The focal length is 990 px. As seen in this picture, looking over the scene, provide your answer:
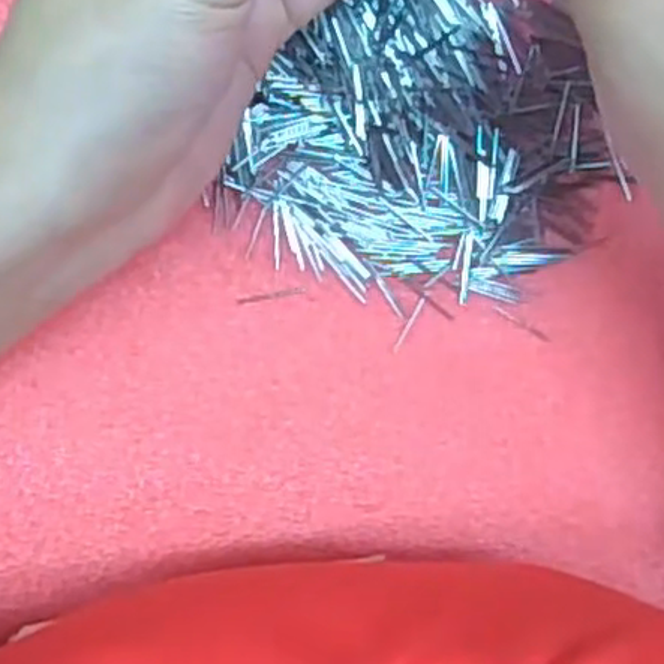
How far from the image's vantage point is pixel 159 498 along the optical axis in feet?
0.997

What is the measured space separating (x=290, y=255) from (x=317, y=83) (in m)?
0.052

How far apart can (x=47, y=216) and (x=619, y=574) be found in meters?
0.222

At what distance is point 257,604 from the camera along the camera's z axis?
0.244 m

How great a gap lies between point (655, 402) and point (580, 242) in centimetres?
5.9

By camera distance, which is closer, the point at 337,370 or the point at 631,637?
the point at 631,637

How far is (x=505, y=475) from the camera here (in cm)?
32.2

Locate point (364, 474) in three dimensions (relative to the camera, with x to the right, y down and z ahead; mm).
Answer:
(10, 44, 313)

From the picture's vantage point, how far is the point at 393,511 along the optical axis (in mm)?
316

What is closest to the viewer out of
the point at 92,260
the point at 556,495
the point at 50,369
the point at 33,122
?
the point at 33,122

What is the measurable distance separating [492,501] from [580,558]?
36mm

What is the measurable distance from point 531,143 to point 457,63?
3.4 cm

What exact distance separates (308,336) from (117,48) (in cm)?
12.3

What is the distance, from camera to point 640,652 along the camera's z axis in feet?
0.793

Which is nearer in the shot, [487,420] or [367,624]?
[367,624]

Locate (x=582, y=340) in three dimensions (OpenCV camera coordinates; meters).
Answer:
(0.081, 0.003, 0.321)

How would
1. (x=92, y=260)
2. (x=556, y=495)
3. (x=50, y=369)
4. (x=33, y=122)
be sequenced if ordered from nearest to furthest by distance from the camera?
(x=33, y=122) < (x=92, y=260) < (x=50, y=369) < (x=556, y=495)

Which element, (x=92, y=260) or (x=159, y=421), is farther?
(x=159, y=421)

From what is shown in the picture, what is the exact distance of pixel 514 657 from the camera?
235 mm

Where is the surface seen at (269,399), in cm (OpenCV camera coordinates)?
(-1.9, 2.0, 30.6)

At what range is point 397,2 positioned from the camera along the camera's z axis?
11.52 inches

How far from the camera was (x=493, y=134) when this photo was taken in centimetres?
30.4

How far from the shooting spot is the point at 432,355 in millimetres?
312
